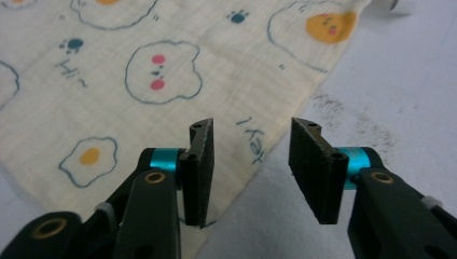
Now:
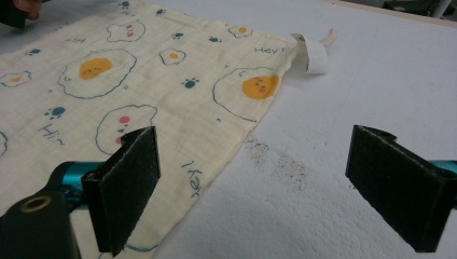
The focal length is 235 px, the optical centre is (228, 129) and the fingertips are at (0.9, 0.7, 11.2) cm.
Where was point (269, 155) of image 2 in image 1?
[345, 117]
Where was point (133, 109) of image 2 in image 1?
[168, 46]
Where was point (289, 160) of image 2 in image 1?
[370, 124]
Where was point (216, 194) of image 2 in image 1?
[280, 162]
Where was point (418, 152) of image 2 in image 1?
out of view
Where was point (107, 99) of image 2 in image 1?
[134, 32]
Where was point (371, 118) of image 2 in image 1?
out of view
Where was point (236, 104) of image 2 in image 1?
[300, 47]
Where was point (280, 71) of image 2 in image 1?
[358, 7]
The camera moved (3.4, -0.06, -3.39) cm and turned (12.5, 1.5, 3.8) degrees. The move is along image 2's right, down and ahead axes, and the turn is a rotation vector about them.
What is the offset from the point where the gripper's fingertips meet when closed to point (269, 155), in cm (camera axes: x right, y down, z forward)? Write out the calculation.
Same point in image 1: (345, 117)
Lens distortion: small
Corrected for the turn = (345, 117) rotated by (-12.5, -1.5, -3.8) degrees = (339, 161)
Disparity in x = 339 - 269 = 70 px
Pixels from centre = 339 - 228 = 111 px
Depth = (focal length * move right - pixels from centre * move ahead) / disparity = (235 * 3.4 - 111 * (-3.39)) / 70 = (799 - (-376.29)) / 70 = 1175.29 / 70 = 16.8 cm
Right of the camera = (x - centre x) * depth / focal length = (269 - 228) * 16.8 / 235 = 2.9 cm
Down from the camera = (y - centre y) * depth / focal length = (155 - 129) * 16.8 / 235 = 1.9 cm
Offset = (right, down, depth) - fingertips = (2.9, 1.9, 16.8) - (0.9, 0.7, 11.2) = (2.0, 1.2, 5.6) cm
Is that point where the fingertips would close? no
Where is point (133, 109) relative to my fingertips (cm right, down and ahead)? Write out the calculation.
Same point in image 1: (168, 46)
Lens distortion: small
Corrected for the turn = (168, 46) rotated by (-12.5, -1.5, -3.8) degrees = (161, 104)
Disparity in x = 161 - 133 = 28 px
Pixels from centre = 161 - 228 = -67 px
Depth = (focal length * move right - pixels from centre * move ahead) / disparity = (235 * 3.4 - (-67) * (-3.39)) / 28 = (799 - 227.13) / 28 = 571.87 / 28 = 20.4 cm
Right of the camera = (x - centre x) * depth / focal length = (133 - 228) * 20.4 / 235 = -8.2 cm
Down from the camera = (y - centre y) * depth / focal length = (109 - 129) * 20.4 / 235 = -1.7 cm
Offset = (right, down, depth) - fingertips = (-8.2, -1.7, 20.4) - (0.9, 0.7, 11.2) = (-9.1, -2.4, 9.2) cm
Is that point where the fingertips would close? no
